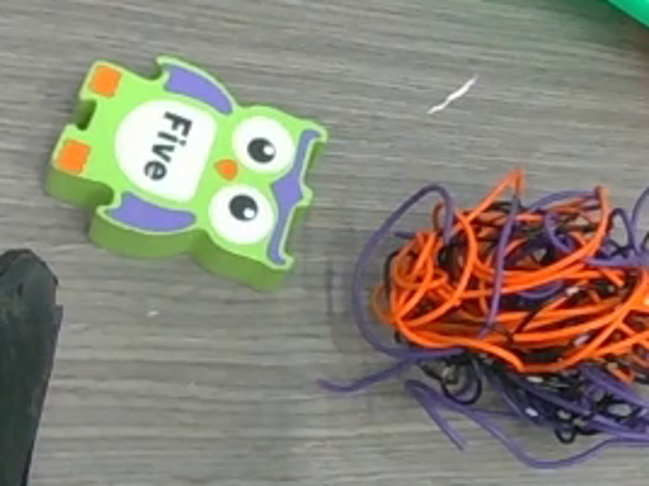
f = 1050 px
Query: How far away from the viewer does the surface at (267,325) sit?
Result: 29.6 centimetres
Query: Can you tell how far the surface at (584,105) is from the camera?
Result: 36.3 centimetres
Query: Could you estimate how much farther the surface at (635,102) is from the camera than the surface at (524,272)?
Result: 9.6 centimetres
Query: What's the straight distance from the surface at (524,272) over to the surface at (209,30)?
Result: 12.6 centimetres
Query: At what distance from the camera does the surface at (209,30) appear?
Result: 32.6 centimetres
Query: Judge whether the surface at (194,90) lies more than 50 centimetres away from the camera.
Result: nope
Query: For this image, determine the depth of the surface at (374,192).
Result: 32.3 centimetres
